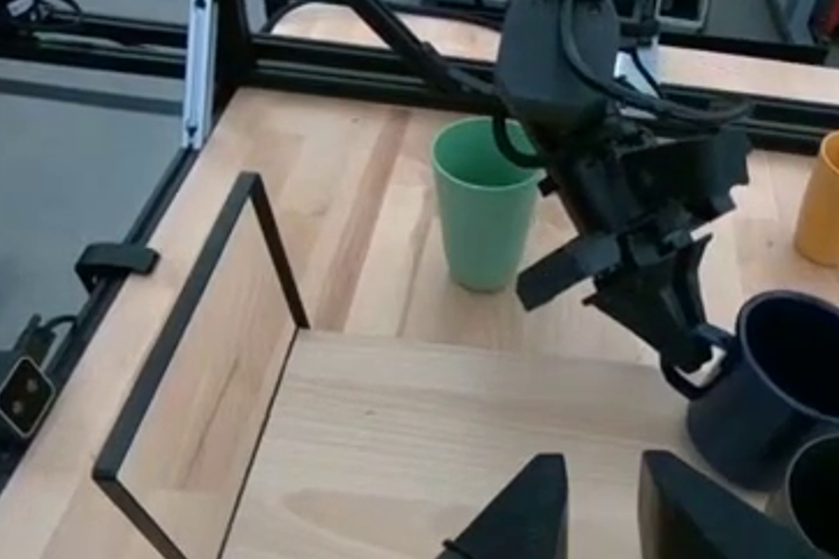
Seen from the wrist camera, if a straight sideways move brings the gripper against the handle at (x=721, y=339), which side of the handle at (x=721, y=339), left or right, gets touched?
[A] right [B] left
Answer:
B
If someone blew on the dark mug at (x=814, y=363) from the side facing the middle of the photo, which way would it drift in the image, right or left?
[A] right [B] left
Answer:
A
